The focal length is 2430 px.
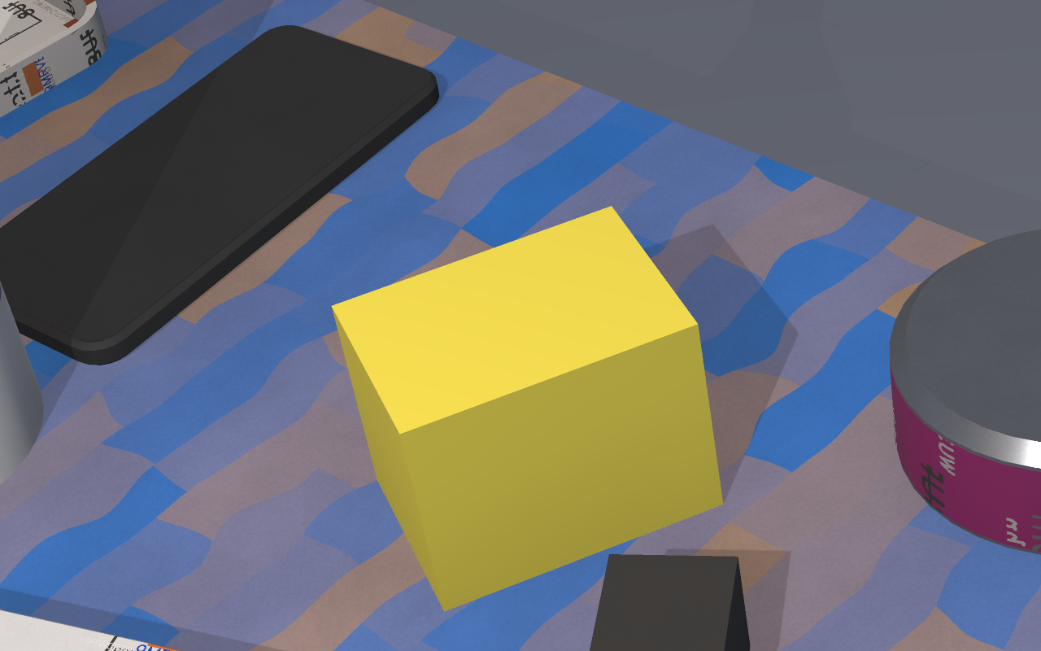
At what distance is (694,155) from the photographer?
0.693 m

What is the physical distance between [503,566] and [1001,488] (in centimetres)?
11.6

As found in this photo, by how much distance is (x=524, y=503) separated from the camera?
55.9 centimetres

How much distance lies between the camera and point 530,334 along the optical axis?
553 mm

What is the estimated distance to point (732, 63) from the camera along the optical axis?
7.207ft

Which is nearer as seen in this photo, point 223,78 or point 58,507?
point 58,507

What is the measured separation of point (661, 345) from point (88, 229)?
0.218m

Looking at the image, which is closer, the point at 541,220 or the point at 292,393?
the point at 292,393

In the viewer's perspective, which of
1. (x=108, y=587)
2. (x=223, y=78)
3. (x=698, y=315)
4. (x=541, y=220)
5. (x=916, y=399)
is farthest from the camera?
(x=223, y=78)

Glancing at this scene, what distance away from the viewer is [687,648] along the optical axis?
1.674ft

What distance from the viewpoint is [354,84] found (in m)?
0.733

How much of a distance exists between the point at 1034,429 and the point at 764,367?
0.098 meters

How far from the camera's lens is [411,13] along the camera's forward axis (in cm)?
234.6

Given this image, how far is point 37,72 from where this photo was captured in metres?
0.766

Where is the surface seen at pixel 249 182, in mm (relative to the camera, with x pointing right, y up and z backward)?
(-78, 41, -702)

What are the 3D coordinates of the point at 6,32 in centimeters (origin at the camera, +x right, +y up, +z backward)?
(-16.9, 9.6, -79.7)
